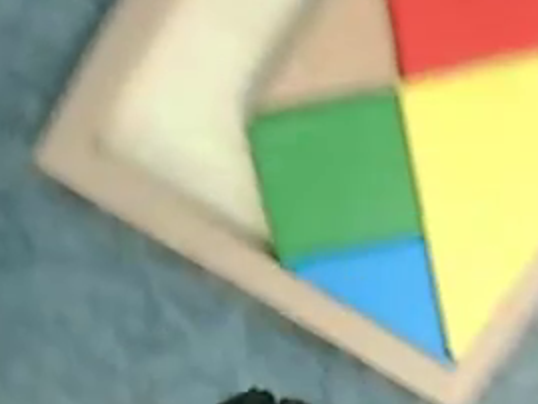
(1) To get the square wooden tray at (211,29) over to the green square, would it have to go right or left in the image?
Solution: right
(2) Please say whether the square wooden tray at (211,29) appears left or right of the small light-blue triangle in the photo.
Solution: left
(3) Is the green square too wide to fit between gripper fingers that open to 6 centimetres? Write 1 for yes and 0 for no.
Solution: 0
(4) The square wooden tray at (211,29) is the goal: which vertical direction on screen gets the small light-blue triangle there?
Solution: up
(5) Relative to the photo, should the green square be pushed down or up so it arrives at the square wooden tray at (211,29)?
Solution: up
